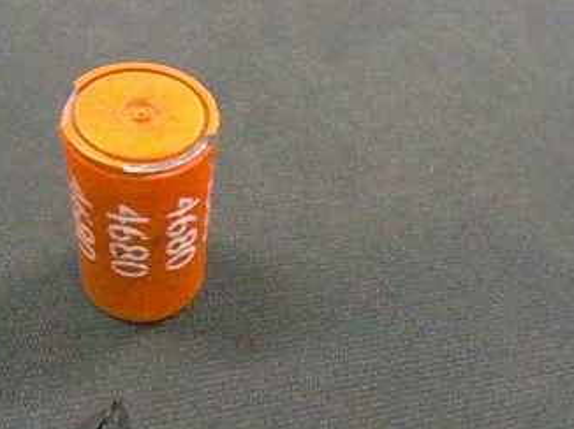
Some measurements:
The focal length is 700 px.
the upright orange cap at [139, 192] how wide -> Approximately 3.9 centimeters.
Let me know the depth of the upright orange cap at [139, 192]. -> Approximately 18.3 centimeters.
